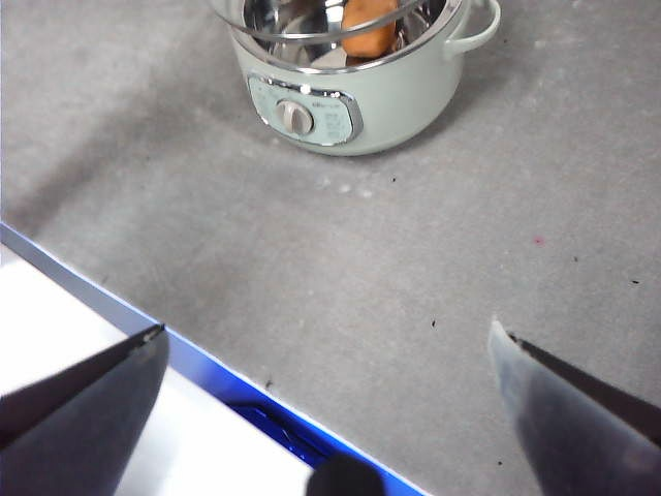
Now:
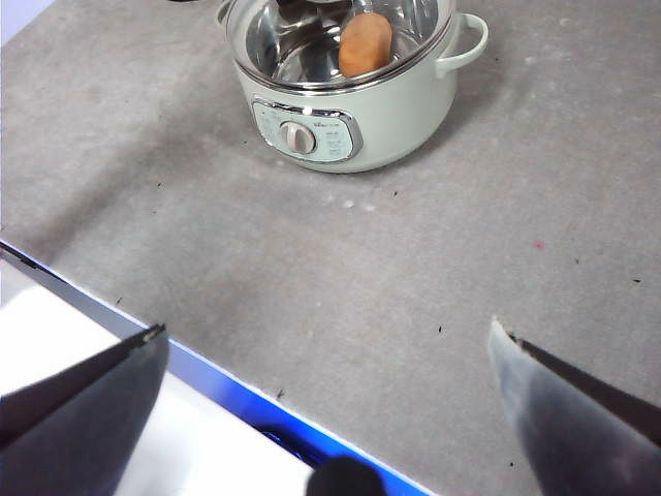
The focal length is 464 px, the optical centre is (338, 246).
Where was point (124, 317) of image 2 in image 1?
[110, 297]
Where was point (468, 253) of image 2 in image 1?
[466, 246]
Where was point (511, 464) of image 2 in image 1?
[499, 463]
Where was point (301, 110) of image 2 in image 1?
[299, 88]
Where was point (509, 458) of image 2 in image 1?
[498, 456]
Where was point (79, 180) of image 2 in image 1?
[63, 149]
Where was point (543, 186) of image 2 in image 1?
[546, 179]
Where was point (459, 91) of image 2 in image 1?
[464, 73]
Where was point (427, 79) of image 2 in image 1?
[433, 61]
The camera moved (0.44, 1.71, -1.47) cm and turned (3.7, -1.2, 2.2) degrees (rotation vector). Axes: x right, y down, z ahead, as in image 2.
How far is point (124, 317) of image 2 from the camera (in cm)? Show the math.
In image 1: (110, 297)
Lens distortion: small
Without the rotation = (110, 297) rotated by (-3.7, 1.2, -2.2) degrees = (122, 335)
Shift in y = 335 - 317 = 18 px
Pixels from centre = 335 - 246 = 89 px
Depth = (focal length * move down - pixels from centre * move ahead) / shift = (464 * 1.71 - 89 * (-1.47)) / 18 = (793.44 - (-130.83)) / 18 = 924.27 / 18 = 51.3 cm
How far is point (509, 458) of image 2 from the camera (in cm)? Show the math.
In image 1: (498, 456)
Lens distortion: small
Without the rotation = (498, 456) rotated by (-3.7, 1.2, -2.2) degrees = (523, 488)
Shift in y = 488 - 458 = 30 px
Pixels from centre = 488 - 246 = 242 px
Depth = (focal length * move down - pixels from centre * move ahead) / shift = (464 * 1.71 - 242 * (-1.47)) / 30 = (793.44 - (-355.74)) / 30 = 1149.18 / 30 = 38.3 cm
